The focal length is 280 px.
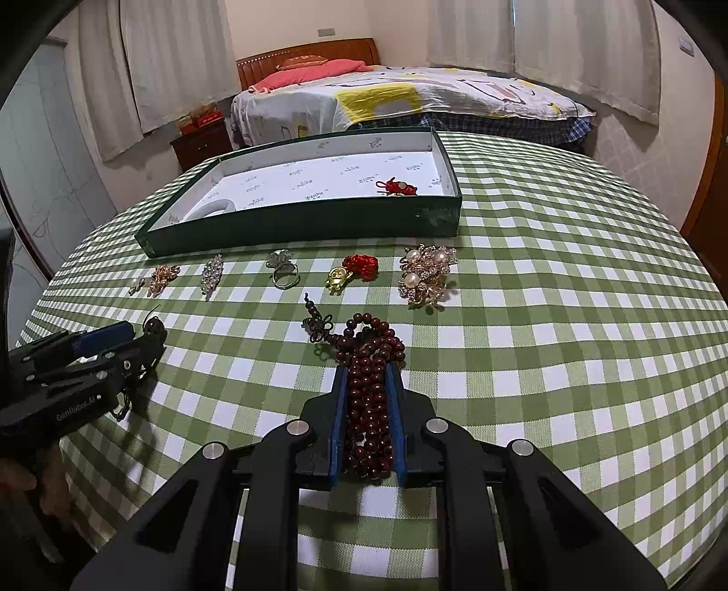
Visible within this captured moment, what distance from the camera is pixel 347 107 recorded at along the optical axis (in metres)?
0.491

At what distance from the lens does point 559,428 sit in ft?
0.332

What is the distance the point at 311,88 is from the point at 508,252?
0.771 meters

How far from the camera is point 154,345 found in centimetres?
14.9

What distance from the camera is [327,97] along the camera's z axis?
49.4 centimetres

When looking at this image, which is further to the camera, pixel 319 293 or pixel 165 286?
pixel 165 286

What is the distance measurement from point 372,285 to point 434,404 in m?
0.084

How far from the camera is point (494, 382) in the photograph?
0.408ft

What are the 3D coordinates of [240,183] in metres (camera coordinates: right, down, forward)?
(-0.177, -0.167, 0.332)

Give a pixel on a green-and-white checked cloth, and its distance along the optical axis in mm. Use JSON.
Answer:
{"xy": [546, 318], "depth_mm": 144}

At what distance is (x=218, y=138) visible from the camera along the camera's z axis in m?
1.638

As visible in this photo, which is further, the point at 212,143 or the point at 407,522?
the point at 212,143

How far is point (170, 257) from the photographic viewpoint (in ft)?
0.786

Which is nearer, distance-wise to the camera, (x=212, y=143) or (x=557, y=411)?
(x=557, y=411)

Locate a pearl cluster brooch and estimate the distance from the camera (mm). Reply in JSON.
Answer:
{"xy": [426, 272], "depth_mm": 161}

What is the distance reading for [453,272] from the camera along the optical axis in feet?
0.581

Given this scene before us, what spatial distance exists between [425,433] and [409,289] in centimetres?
10.4

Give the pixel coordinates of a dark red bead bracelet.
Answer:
[371, 359]

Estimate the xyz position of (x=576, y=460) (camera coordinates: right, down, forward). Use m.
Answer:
(0.098, 0.074, 0.088)

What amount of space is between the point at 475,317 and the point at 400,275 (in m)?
0.055
